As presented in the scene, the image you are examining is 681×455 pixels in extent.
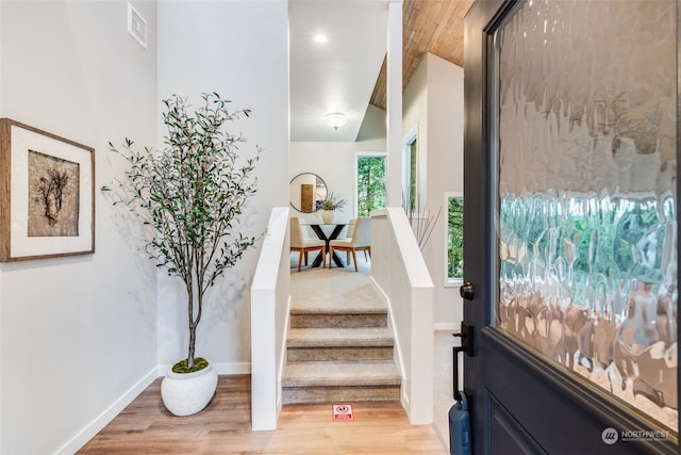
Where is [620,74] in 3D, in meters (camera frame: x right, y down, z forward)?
(0.47, -0.26, 0.54)

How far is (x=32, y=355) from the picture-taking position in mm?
1595

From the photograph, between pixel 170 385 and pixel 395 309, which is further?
pixel 395 309

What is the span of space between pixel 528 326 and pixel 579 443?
26cm

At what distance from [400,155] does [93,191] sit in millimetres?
2490

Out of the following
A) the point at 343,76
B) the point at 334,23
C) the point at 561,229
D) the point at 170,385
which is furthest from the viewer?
the point at 343,76

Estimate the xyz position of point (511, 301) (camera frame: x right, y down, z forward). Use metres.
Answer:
(0.46, 0.20, 0.86)

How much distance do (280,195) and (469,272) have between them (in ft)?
6.84

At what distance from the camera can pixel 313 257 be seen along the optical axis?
655 centimetres

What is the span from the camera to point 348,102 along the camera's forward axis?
508 cm

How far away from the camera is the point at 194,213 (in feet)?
6.82

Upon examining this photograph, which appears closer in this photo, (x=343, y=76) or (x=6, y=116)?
(x=6, y=116)

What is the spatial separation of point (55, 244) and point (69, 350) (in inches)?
24.0

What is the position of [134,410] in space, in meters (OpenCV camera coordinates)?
(-1.44, 1.28, 2.23)

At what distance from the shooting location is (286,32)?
2846 millimetres

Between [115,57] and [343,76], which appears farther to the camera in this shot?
[343,76]

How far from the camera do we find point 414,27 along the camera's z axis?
3832 mm

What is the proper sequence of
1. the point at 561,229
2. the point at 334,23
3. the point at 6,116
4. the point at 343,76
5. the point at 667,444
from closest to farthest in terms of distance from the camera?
the point at 667,444 < the point at 561,229 < the point at 6,116 < the point at 334,23 < the point at 343,76

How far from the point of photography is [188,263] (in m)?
2.21

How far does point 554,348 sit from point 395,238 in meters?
1.88

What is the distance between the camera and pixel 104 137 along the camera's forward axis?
2.13 m

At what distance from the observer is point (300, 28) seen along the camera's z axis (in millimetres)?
3299

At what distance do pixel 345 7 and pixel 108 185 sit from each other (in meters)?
2.57
